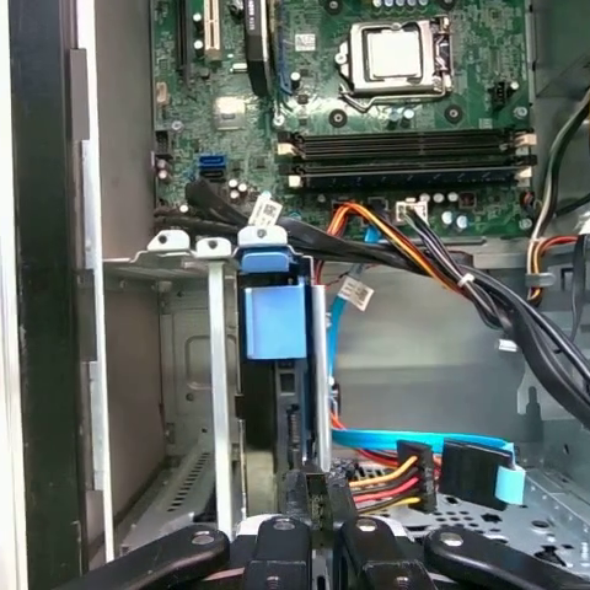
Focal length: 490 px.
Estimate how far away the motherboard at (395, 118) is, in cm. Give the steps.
Physical size ~ 24.5 cm
Endpoints: (154, 118), (530, 118)
Apparent size = 530 - 154 = 376 px
Distance from the camera = focal length * physical size / apparent size = 490 * 24.5 / 376 = 31.9 cm
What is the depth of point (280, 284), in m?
0.18
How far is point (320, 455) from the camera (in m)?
0.18
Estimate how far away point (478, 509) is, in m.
0.25
